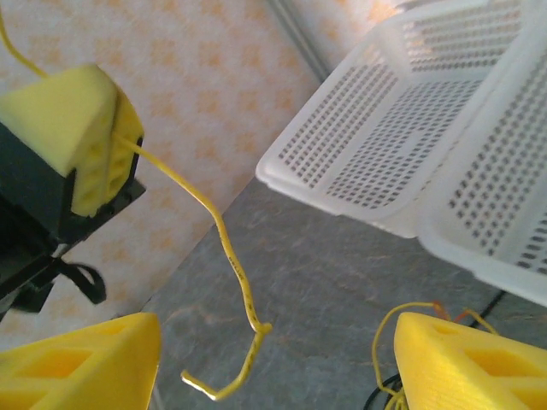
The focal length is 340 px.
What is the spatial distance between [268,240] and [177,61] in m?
0.39

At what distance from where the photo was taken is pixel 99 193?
152 mm

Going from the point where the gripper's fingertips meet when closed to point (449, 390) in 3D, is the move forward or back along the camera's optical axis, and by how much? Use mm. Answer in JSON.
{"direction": "back", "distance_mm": 27}

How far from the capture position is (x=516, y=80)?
0.30m

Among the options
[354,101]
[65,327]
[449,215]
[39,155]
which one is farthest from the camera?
[65,327]

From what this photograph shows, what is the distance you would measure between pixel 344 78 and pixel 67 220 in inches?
19.01

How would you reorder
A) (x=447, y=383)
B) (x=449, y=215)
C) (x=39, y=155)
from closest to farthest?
(x=447, y=383), (x=39, y=155), (x=449, y=215)

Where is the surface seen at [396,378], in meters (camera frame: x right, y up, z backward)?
(0.109, -0.162, -0.304)

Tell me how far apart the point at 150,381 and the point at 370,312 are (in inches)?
12.41

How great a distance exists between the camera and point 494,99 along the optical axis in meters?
0.29

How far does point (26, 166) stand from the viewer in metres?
0.12

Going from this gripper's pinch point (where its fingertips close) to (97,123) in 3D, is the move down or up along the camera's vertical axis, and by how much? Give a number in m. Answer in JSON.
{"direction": "up", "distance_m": 0.065}

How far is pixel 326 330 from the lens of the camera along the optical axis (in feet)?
1.25

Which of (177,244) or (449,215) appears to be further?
(177,244)

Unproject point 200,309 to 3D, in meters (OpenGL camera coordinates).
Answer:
(-0.125, -0.176, -0.545)

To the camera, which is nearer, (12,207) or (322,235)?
(12,207)

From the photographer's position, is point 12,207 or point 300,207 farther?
point 300,207

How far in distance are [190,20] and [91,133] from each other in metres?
0.61

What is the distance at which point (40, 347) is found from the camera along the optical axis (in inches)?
2.77

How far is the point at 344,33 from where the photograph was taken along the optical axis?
2.221 ft

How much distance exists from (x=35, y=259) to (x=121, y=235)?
0.56 metres

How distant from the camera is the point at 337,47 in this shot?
72.6 centimetres

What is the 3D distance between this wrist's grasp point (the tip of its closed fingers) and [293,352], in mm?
329

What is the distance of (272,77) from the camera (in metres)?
0.76

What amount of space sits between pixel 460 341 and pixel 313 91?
0.81m

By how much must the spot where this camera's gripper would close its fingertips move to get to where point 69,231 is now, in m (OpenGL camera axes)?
(-0.092, 0.022, -0.053)

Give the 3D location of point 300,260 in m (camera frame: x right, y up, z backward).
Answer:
(0.033, -0.083, -0.475)
